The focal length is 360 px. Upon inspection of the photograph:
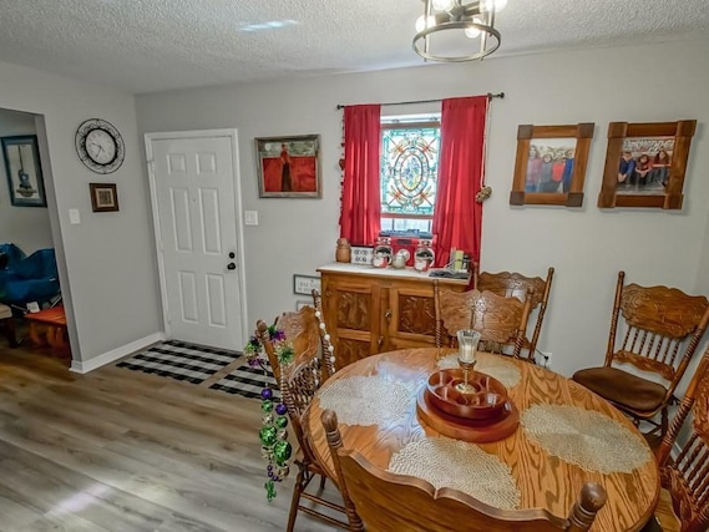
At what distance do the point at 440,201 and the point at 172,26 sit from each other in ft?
6.40

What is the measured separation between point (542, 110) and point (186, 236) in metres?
3.27

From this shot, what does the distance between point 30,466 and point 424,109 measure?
3.36m

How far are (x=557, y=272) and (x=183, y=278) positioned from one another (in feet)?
11.2

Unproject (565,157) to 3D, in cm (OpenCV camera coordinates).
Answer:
(139, -72, 236)

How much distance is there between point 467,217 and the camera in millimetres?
2617

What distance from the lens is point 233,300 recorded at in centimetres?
359

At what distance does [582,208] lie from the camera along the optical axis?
238cm

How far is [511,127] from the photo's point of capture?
8.08 feet

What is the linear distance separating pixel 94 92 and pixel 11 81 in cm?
58

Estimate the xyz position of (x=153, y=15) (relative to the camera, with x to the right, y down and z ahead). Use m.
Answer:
(-1.04, -1.30, 1.92)

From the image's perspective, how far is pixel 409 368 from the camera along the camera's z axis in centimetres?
171

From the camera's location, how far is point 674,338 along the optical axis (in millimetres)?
2092

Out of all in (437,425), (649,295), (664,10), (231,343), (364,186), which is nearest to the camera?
(437,425)

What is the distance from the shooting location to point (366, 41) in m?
2.19

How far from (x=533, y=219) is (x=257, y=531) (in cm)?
246

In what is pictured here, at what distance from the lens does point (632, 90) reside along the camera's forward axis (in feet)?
7.19

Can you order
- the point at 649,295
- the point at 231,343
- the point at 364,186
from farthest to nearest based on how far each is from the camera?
the point at 231,343, the point at 364,186, the point at 649,295

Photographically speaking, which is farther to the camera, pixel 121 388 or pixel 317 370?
pixel 121 388

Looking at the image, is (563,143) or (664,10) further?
(563,143)

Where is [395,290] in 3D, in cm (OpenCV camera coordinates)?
(30, 18, 258)

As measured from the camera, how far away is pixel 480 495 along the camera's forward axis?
3.12 feet

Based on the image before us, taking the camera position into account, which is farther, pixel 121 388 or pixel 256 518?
pixel 121 388
